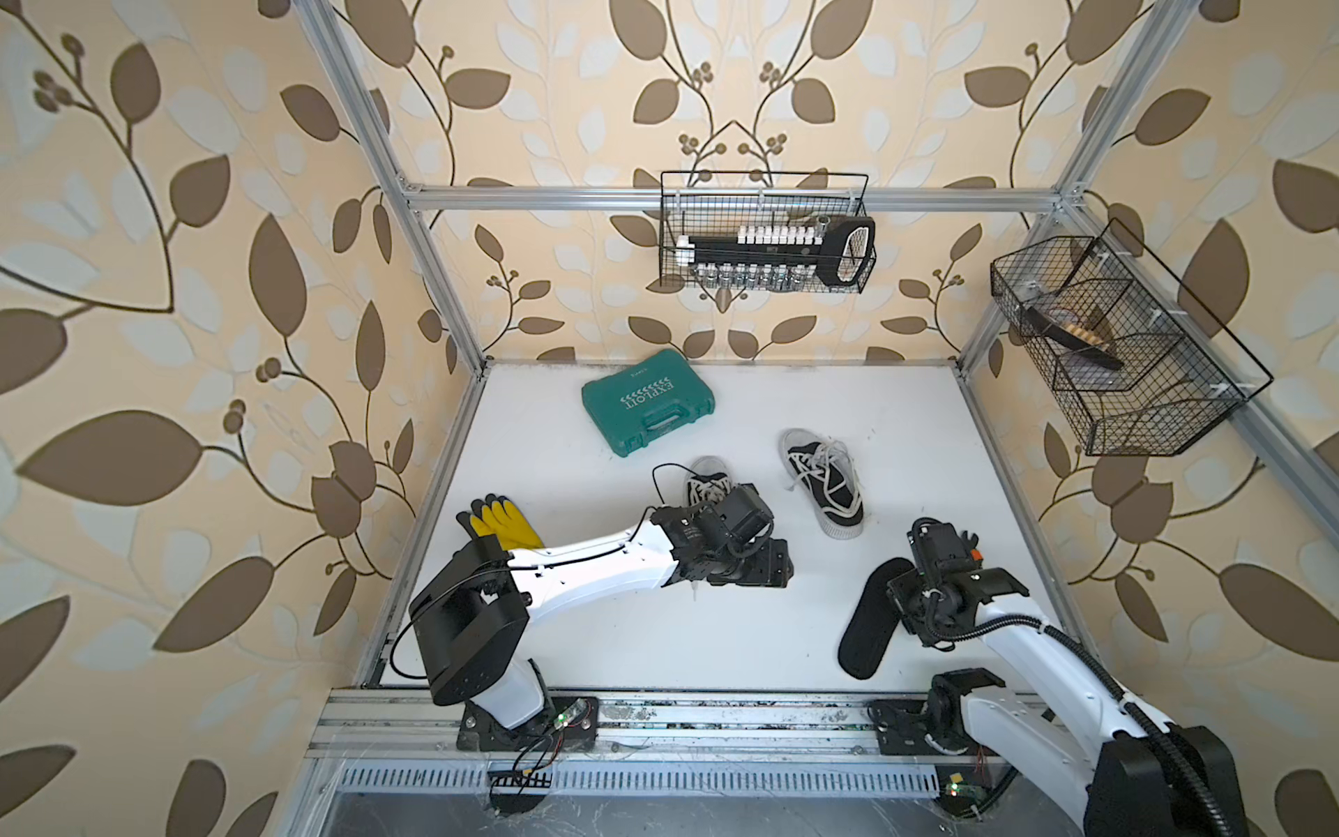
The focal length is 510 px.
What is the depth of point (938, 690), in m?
0.675
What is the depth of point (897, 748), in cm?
73.1
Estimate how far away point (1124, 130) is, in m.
0.819
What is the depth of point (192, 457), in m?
0.569
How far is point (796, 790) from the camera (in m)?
0.710
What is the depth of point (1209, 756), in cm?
40.5
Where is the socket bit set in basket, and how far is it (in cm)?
(840, 250), 85.0 cm
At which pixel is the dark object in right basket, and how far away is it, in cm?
(1031, 319), 78.3 cm
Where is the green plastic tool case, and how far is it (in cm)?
(641, 402), 108.9 cm
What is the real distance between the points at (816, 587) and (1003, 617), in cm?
35.1
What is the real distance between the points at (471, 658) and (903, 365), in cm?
113.2
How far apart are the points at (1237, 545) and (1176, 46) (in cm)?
70.1
